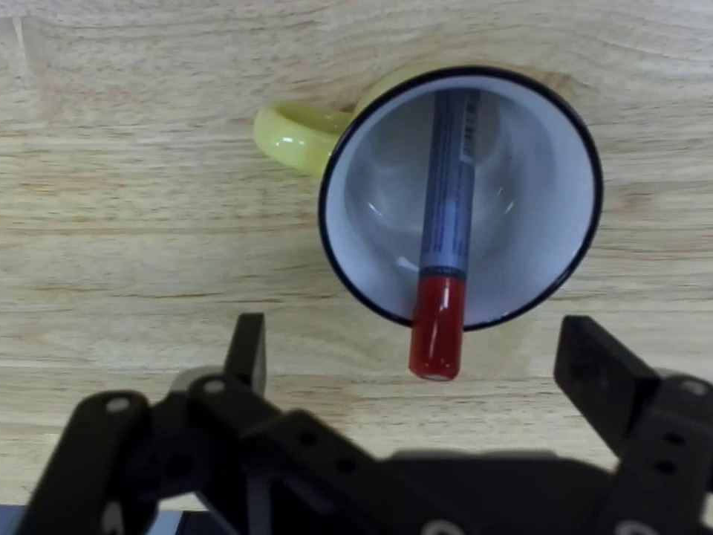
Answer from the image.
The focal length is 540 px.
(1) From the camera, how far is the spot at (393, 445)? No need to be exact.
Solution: I'd estimate 0.35 m.
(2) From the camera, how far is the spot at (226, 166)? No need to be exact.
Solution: I'd estimate 0.27 m.
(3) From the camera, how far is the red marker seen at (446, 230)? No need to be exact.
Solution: I'd estimate 0.21 m.
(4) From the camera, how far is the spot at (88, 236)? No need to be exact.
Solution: I'd estimate 0.29 m.
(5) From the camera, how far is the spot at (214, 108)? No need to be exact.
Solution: I'd estimate 0.26 m.
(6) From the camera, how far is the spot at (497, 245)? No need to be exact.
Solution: I'd estimate 0.22 m.
